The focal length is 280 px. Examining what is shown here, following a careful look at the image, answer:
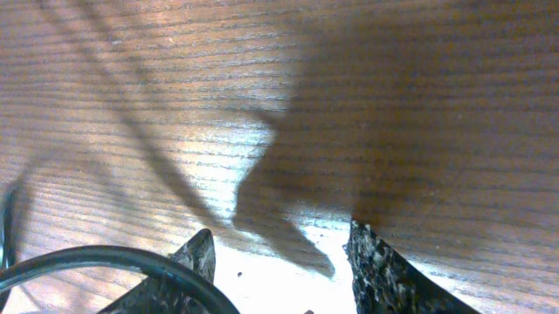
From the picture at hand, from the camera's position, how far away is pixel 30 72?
0.123 meters

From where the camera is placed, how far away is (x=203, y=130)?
0.340 ft

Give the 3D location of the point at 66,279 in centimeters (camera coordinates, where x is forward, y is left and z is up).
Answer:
(15.5, 11.6, -6.9)

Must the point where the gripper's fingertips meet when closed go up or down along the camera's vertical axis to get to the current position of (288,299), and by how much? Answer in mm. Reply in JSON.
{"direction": "down", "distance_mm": 22}

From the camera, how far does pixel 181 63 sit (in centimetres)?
10.0

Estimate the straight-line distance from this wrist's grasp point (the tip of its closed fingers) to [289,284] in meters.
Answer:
0.022

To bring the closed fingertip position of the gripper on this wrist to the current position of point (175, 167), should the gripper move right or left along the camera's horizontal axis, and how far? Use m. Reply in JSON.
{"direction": "left", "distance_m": 0.040}

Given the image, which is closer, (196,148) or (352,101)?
(352,101)

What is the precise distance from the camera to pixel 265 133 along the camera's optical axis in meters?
0.097

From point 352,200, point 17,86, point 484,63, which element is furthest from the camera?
point 17,86

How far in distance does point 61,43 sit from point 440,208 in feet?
0.501

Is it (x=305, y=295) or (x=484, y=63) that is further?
(x=305, y=295)

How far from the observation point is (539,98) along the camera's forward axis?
7.1cm

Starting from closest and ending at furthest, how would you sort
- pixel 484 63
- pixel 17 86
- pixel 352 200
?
pixel 484 63, pixel 352 200, pixel 17 86

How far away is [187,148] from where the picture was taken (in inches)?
4.25

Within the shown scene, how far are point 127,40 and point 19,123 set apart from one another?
78mm

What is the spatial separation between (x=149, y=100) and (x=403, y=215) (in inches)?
3.90

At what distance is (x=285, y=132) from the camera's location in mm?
94

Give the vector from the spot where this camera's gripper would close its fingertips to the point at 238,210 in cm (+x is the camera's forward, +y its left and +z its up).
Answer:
(1.3, 1.5, 1.4)

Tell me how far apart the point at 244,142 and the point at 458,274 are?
0.268 feet

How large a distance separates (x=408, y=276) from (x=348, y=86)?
0.174ft

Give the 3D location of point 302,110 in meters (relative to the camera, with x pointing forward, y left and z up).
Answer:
(0.091, -0.008, 0.015)

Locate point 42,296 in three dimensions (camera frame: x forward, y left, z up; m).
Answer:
(0.167, 0.140, -0.084)

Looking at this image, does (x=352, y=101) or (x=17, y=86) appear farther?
(x=17, y=86)

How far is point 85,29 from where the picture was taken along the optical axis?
0.356ft

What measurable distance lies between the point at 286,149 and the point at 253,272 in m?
0.054

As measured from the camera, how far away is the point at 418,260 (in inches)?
3.60
